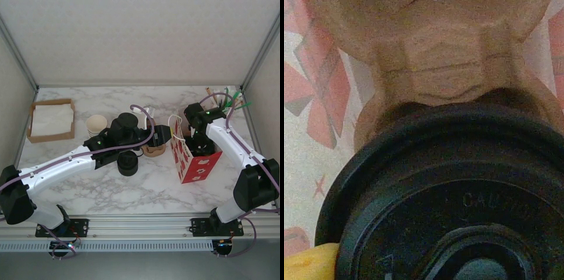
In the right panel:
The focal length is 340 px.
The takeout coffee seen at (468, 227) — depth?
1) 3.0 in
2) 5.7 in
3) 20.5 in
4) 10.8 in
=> 1
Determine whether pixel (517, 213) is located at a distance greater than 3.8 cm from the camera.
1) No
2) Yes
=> 2
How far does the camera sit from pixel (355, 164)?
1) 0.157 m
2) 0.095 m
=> 2
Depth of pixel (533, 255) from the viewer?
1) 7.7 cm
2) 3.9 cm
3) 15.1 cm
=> 1
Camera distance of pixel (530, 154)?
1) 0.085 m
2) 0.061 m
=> 1
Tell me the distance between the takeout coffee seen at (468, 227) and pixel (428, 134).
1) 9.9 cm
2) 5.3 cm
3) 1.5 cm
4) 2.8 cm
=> 4
